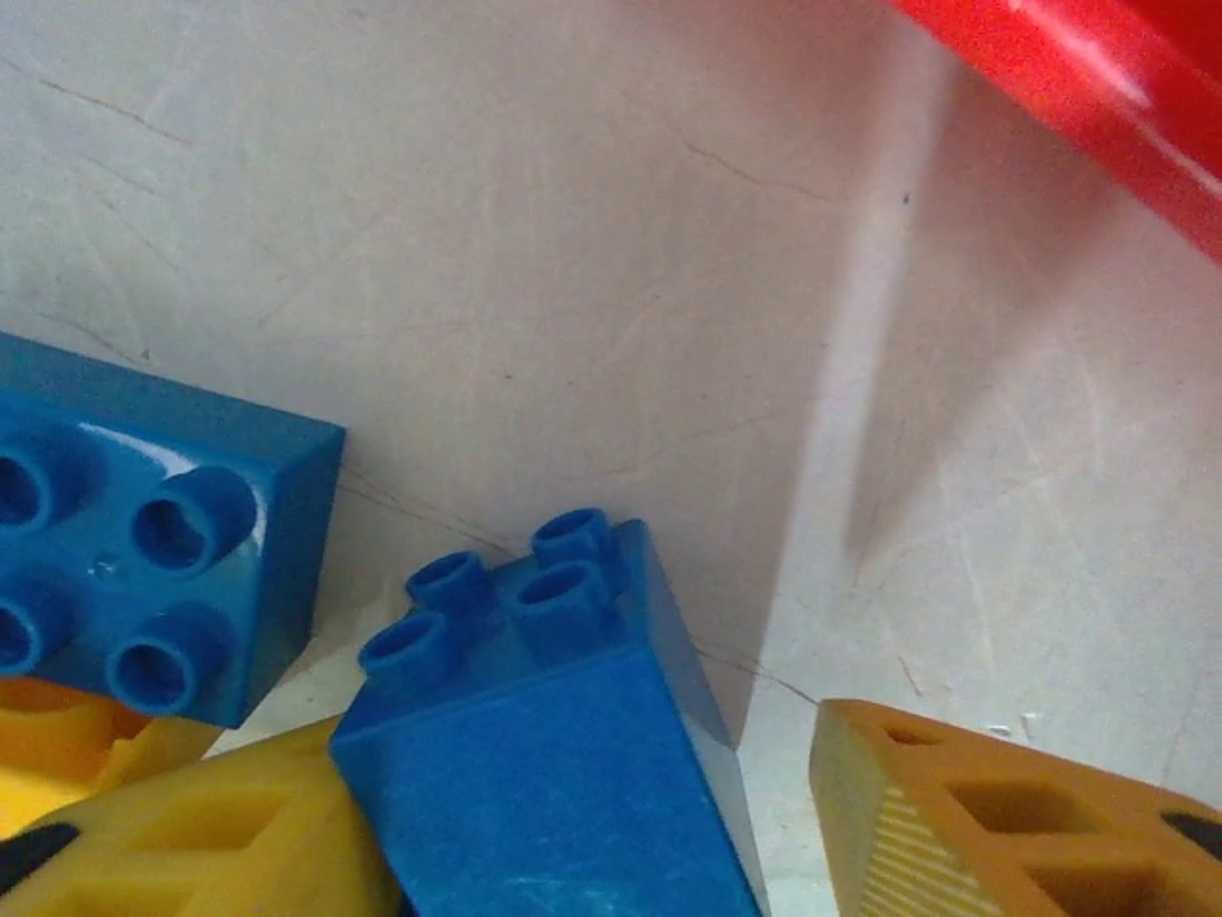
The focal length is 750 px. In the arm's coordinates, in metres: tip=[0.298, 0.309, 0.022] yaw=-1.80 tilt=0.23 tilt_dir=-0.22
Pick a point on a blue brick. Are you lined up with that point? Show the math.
Blue brick: pixel (167, 505)
Where the gripper would land: (613, 743)
Gap right in the image ≈ -0.045 m
Gap up in the image ≈ 0.035 m
Image right, in the arm's axes = (cos(yaw), sin(yaw)) = (cos(-1.80), sin(-1.80)) = (-0.227, -0.974)
Image up, in the arm's axes = (-sin(yaw), cos(yaw)) = (0.974, -0.227)
Move = gap right × image right + gap up × image up = -0.045 × (-0.227, -0.974) + 0.035 × (0.974, -0.227) = (0.044, 0.036) m
Goal = tip + move = (0.298, 0.309) + (0.044, 0.036) = (0.342, 0.345) m
Length of the move = √(0.044² + 0.036²) = 0.057 m
Lined up (within 0.02 m)? 0.057 ≥ 0.02, so no
